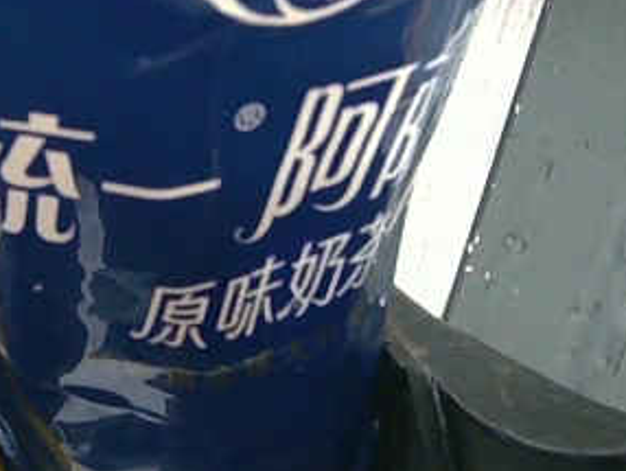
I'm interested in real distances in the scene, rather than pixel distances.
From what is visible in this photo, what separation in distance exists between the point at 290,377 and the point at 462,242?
219mm

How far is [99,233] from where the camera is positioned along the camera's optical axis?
64 mm

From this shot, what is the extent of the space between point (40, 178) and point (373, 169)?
0.085 feet

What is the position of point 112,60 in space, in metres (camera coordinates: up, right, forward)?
(0.011, -0.013, 0.054)

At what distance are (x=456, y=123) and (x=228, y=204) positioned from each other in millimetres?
231

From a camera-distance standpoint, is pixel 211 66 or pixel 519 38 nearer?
pixel 211 66

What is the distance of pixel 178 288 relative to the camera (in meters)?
0.07

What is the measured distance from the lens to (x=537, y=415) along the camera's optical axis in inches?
3.14

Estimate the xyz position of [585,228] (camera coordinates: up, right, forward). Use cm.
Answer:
(0.3, 8.9, 29.9)

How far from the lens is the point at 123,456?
0.279ft

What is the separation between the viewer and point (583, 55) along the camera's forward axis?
0.940ft

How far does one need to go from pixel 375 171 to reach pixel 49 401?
0.04m

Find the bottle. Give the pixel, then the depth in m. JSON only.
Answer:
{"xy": [187, 62], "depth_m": 0.056}

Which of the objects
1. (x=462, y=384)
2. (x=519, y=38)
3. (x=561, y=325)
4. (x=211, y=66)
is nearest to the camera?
(x=211, y=66)

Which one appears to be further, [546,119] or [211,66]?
[546,119]

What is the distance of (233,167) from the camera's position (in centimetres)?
6.2

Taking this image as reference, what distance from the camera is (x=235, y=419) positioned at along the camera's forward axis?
0.08m

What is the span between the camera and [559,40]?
0.933ft
